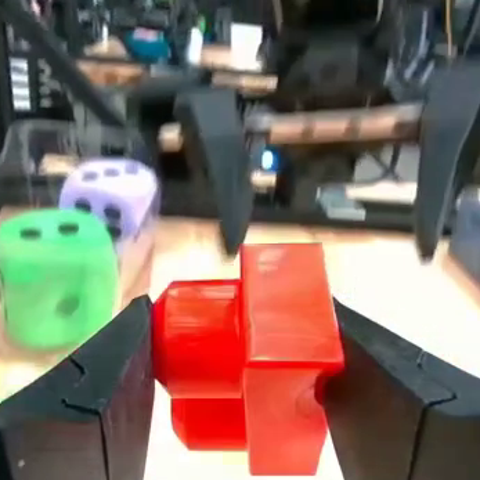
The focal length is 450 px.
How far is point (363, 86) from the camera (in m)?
0.196
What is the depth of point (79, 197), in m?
0.413
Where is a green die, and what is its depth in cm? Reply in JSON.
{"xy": [54, 248], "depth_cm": 30.3}
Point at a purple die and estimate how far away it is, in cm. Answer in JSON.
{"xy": [109, 188], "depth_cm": 41.3}
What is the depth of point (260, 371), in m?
0.086
